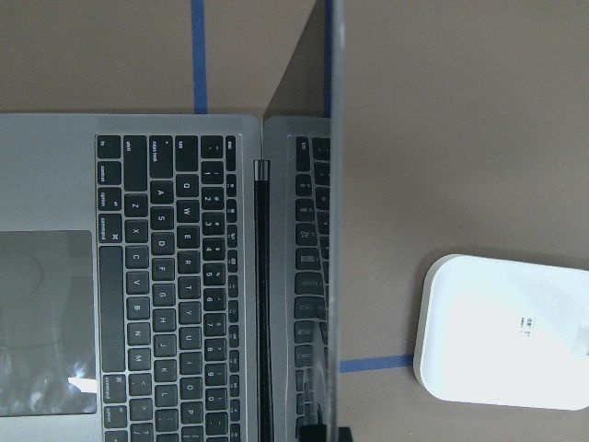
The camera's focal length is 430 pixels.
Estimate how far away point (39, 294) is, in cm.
31.9
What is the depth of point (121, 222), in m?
0.322
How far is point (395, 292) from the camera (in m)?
0.355
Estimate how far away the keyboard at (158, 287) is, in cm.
32.2
